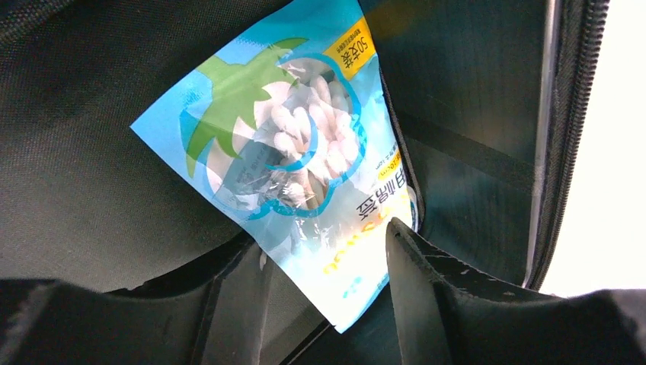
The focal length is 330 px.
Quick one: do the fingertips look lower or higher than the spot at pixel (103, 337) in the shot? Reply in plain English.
The fingertips are higher in the shot.
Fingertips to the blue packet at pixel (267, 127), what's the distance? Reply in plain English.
My estimate: 6.2 centimeters.
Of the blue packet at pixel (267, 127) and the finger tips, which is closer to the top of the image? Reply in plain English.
The blue packet at pixel (267, 127) is closer to the top edge than the finger tips.
